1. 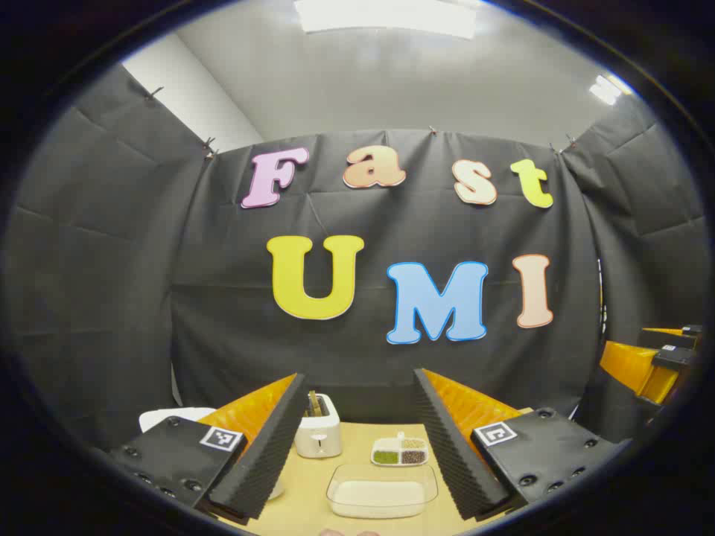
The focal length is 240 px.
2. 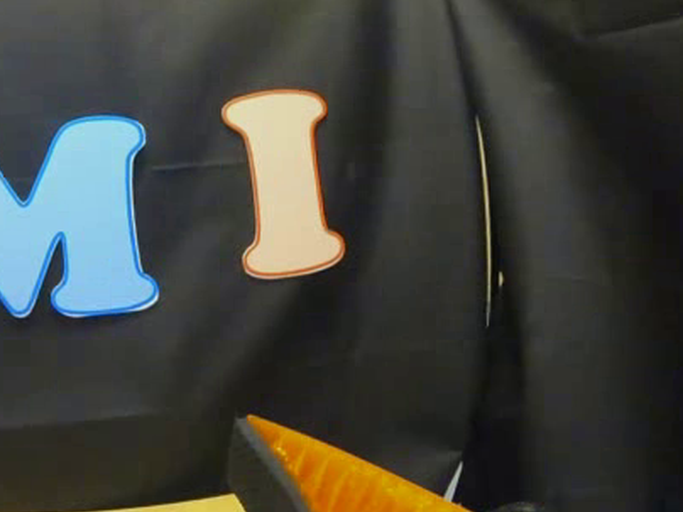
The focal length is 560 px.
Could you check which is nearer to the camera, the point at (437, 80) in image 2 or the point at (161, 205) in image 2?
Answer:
Going with the point at (161, 205) in image 2.
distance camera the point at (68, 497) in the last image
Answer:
It's about 68.2 cm away.
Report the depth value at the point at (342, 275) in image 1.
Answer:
Around 81.6 cm.
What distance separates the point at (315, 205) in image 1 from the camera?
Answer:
87.2 cm or so.
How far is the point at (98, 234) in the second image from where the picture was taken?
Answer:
Approximately 67.9 cm.
